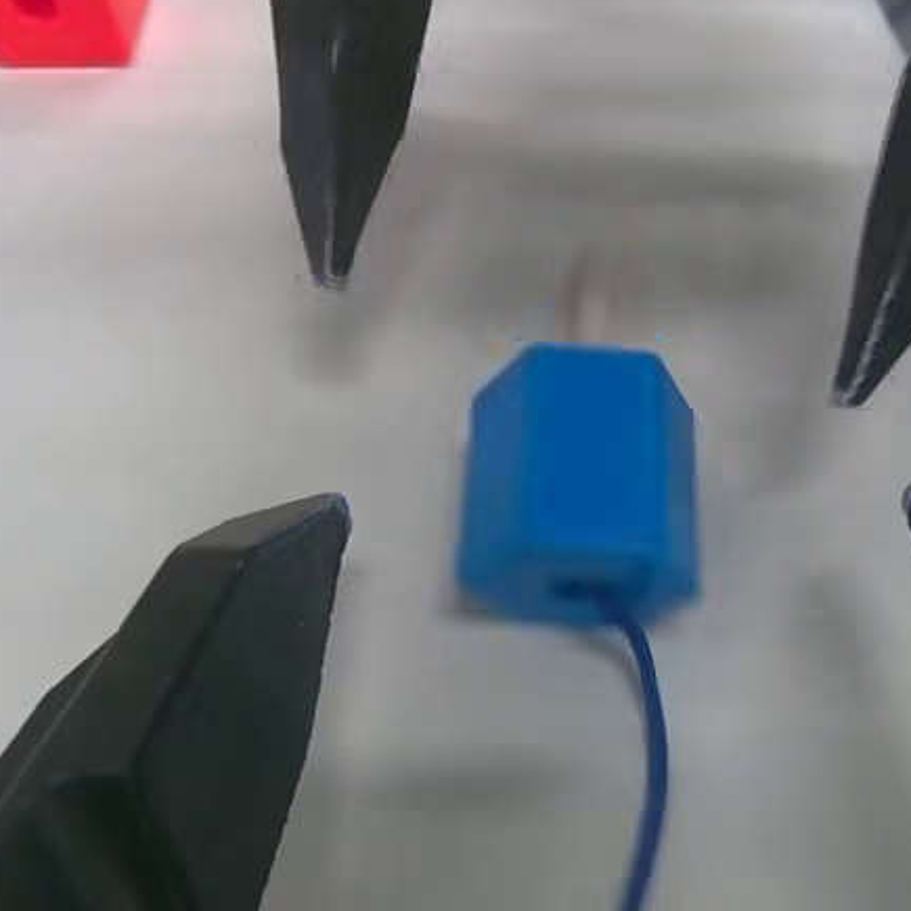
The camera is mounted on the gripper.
Q: Is it accurate to tell a viewer of this photo that the red block at pixel (x=49, y=3) sits on the left side of the blue block at pixel (x=581, y=461)?
A: Yes.
Q: To slide the red block at pixel (x=49, y=3) away from the blue block at pixel (x=581, y=461), which way should I push it, right or left, from the camera's view?
A: Left.
Q: Judging sizes from this photo as if everything were the same distance away, would you underestimate or overestimate the size of the blue block at pixel (x=581, y=461) relative to the red block at pixel (x=49, y=3)?
A: Overestimate.
